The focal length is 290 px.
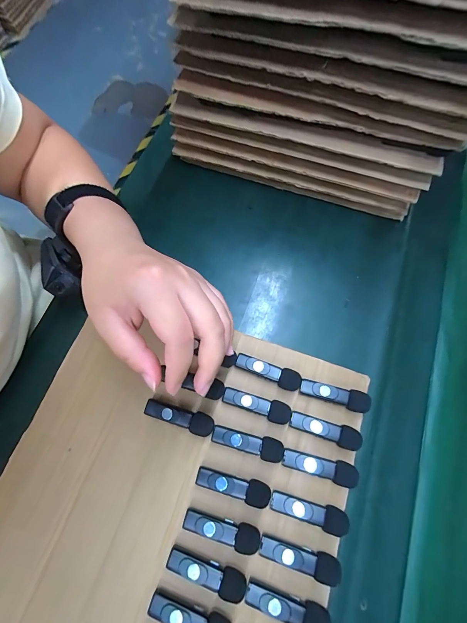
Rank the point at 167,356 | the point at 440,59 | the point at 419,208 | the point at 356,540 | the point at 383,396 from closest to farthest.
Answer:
the point at 167,356
the point at 440,59
the point at 356,540
the point at 383,396
the point at 419,208

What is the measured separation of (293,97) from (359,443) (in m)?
0.331

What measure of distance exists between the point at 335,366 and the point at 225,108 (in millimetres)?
300

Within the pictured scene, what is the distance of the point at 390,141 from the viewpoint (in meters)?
0.289

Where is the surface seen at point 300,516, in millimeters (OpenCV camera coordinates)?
(55, 167, 238)

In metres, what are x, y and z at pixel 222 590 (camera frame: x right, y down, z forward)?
(-0.008, 0.216, 0.225)

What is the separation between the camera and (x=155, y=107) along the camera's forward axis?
1357 millimetres

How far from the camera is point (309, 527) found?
24.9cm

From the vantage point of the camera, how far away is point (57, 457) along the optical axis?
0.270 m

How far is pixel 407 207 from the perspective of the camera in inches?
13.15

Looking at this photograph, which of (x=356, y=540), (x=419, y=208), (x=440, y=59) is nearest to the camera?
(x=440, y=59)

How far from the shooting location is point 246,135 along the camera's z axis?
32.4 cm

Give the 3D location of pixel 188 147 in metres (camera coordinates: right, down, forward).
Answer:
(-0.056, -0.206, 0.364)

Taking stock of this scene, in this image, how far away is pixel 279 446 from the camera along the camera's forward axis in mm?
261

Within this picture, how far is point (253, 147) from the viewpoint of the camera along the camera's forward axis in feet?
1.091

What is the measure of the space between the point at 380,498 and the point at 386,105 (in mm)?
354

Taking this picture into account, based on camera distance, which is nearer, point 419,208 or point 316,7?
point 316,7

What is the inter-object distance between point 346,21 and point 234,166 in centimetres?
17.2

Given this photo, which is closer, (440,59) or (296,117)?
(440,59)

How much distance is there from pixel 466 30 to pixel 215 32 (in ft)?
0.643

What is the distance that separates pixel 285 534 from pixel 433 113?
38.2 cm

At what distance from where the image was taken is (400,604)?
0.807ft

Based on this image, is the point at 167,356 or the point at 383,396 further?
the point at 383,396
